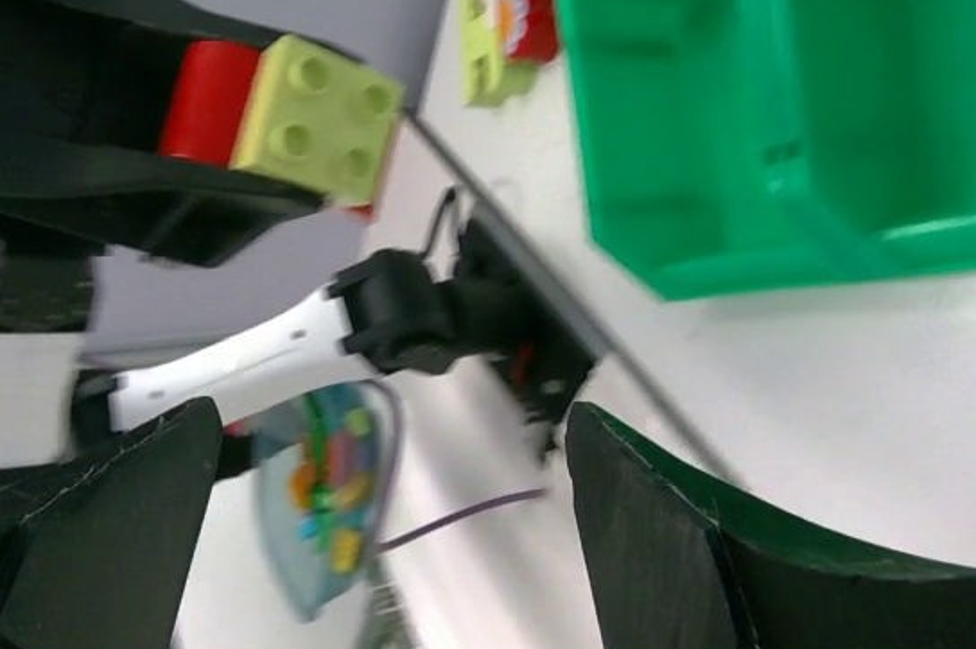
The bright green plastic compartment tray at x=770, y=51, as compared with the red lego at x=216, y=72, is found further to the right in the image.
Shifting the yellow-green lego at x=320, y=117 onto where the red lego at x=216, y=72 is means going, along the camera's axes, 0.028 m left, 0.015 m up and 0.012 m forward.
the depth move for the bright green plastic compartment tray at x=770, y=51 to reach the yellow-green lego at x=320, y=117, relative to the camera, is closer
